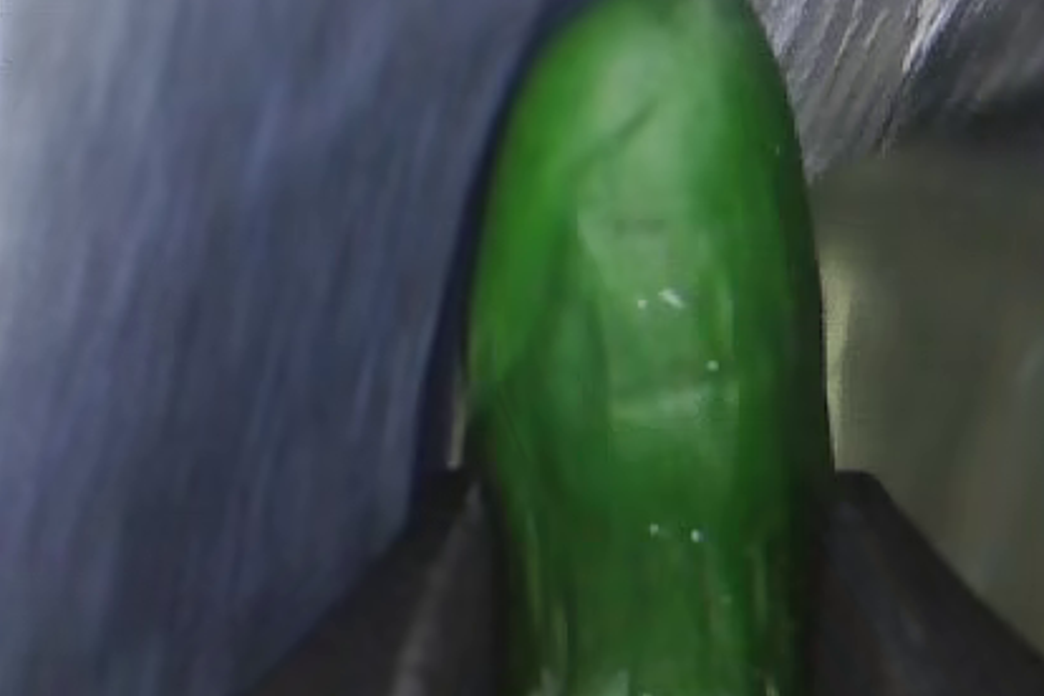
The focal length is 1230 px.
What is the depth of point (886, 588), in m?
0.093
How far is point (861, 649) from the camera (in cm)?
9.4
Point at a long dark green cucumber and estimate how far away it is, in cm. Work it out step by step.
Pixel: (646, 467)
Edge pixels: (472, 440), (828, 438)
Apparent size = sqrt((828 - 472)^2 + (440 - 438)^2) = 356 px
Actual size ≈ 3.2 cm
Distance from the camera = focal length * actual size / apparent size = 1230 * 3.2 / 356 = 11.1 cm
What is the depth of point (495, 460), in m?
0.108
